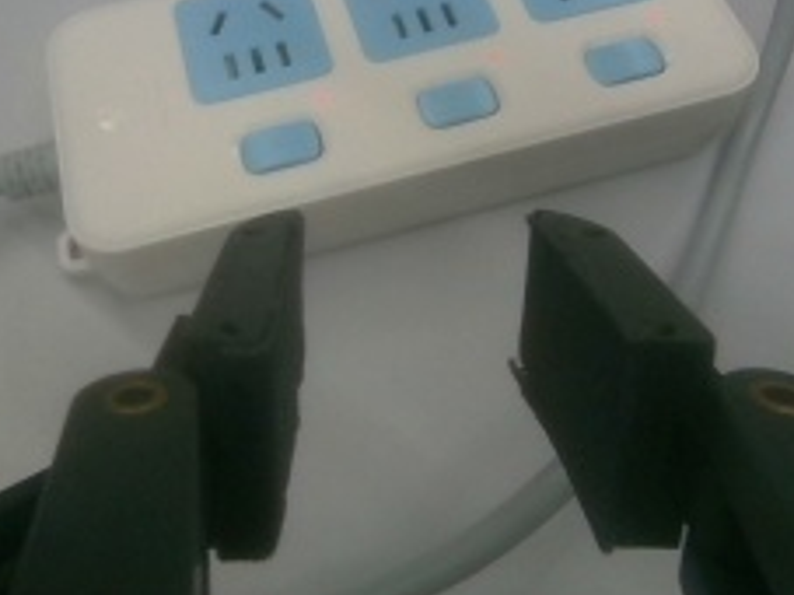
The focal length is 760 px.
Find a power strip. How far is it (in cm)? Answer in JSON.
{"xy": [393, 85], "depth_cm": 17.9}
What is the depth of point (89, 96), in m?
0.181
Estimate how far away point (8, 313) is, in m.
0.188
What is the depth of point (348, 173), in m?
0.169
